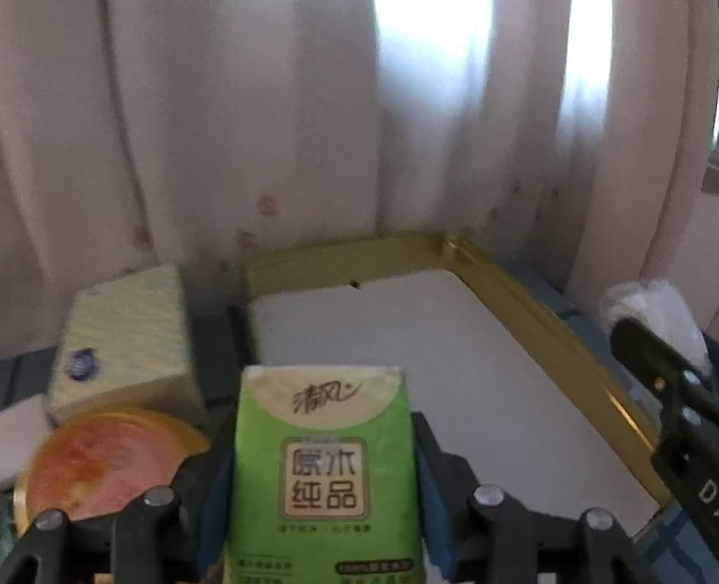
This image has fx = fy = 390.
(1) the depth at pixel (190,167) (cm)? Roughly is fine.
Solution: Approx. 25 cm
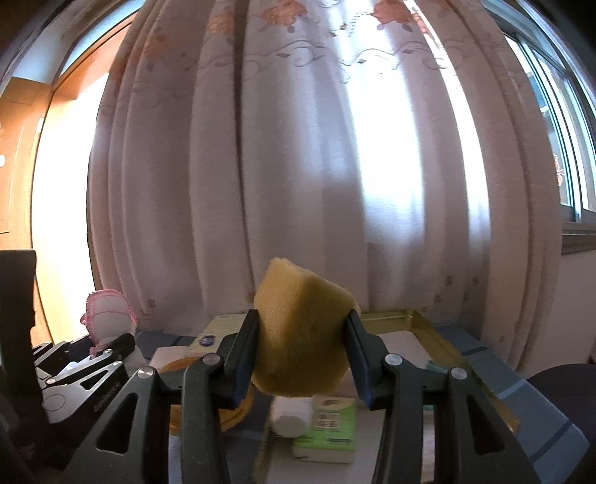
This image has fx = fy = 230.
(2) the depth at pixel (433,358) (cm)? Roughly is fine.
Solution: Approx. 24 cm
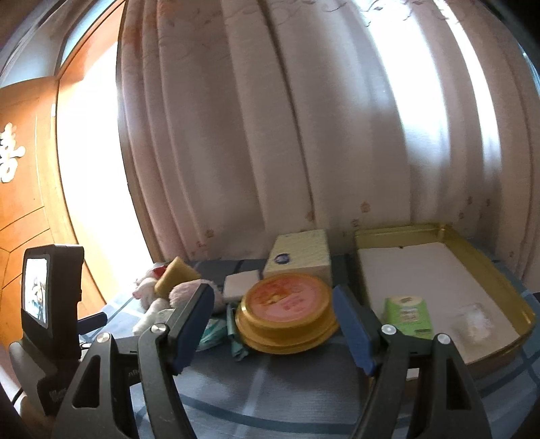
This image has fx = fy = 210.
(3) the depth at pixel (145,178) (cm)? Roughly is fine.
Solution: Approx. 36 cm
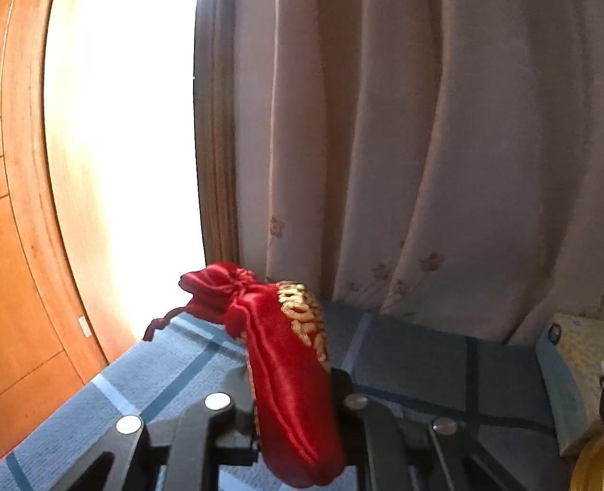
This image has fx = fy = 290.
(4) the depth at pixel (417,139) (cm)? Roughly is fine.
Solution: Approx. 18 cm
